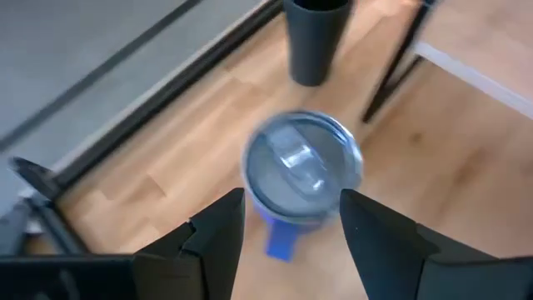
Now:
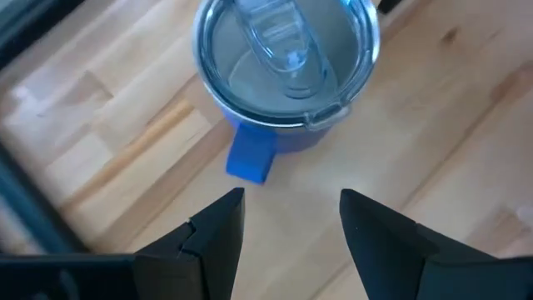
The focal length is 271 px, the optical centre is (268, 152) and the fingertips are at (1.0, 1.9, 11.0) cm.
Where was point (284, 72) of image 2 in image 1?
[303, 184]
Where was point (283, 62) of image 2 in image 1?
[301, 178]
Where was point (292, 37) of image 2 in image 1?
[306, 161]
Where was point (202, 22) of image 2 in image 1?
[245, 151]
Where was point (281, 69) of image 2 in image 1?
[301, 181]
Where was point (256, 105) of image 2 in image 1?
[287, 207]
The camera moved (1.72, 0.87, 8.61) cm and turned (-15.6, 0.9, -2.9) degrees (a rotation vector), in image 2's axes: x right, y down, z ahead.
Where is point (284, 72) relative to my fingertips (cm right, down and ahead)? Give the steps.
Same point in image 1: (303, 184)
Lens distortion: small
Without the rotation = (303, 184) rotated by (15.6, -0.9, 2.9) degrees = (299, 111)
Shift in y = 111 − 72 = 39 px
Pixels from centre = 111 − 152 = -41 px
Depth = (focal length × move down − pixels from centre × move ahead) ÷ shift = (271 × 0.87 − (-41) × 8.61) ÷ 39 = (235.77 − (-353.01)) ÷ 39 = 588.78 ÷ 39 = 15.1 cm
Right of the camera = (x − centre x) × depth ÷ focal length = (284 − 268) × 15.1 ÷ 271 = 0.9 cm
Down from the camera = (y − centre y) × depth ÷ focal length = (72 − 152) × 15.1 ÷ 271 = -4.5 cm
From the fingertips = (right, down, depth) − fingertips = (0.9, -4.5, 15.1) − (1.0, 1.9, 11.0) = (-0.1, -6.4, 4.1) cm
Is that point where the fingertips would close? no
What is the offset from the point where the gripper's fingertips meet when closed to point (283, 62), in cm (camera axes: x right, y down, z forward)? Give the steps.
Same point in image 1: (301, 178)
Lens distortion: small
Without the rotation = (301, 178) rotated by (15.6, -0.9, 2.9) degrees = (298, 105)
Shift in y = 105 − 62 = 43 px
Pixels from centre = 105 − 152 = -47 px
Depth = (focal length × move down − pixels from centre × move ahead) ÷ shift = (271 × 0.87 − (-47) × 8.61) ÷ 43 = (235.77 − (-404.67)) ÷ 43 = 640.44 ÷ 43 = 14.9 cm
Right of the camera = (x − centre x) × depth ÷ focal length = (283 − 268) × 14.9 ÷ 271 = 0.8 cm
Down from the camera = (y − centre y) × depth ÷ focal length = (62 − 152) × 14.9 ÷ 271 = -4.9 cm
From the fingertips = (right, down, depth) − fingertips = (0.8, -4.9, 14.9) − (1.0, 1.9, 11.0) = (-0.2, -6.8, 3.9) cm
Is that point where the fingertips would close? no
